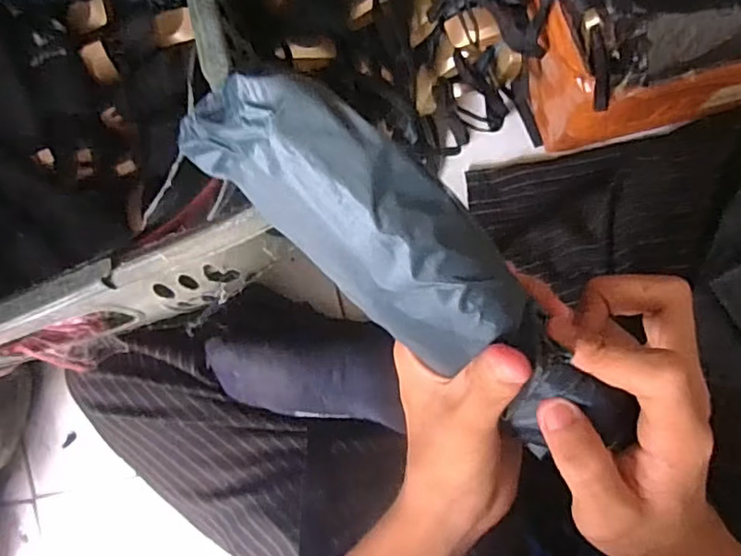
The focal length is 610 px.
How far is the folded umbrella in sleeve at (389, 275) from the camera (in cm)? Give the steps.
Edge pixels: (222, 87), (627, 446)
Real size ≈ 20.1 cm
Size in pixels = sqrt((627 - 222)^2 + (446 - 87)^2) = 541 px
Distance from the camera = focal length * real size / size in pixels = 610 * 20.1 / 541 = 22.7 cm
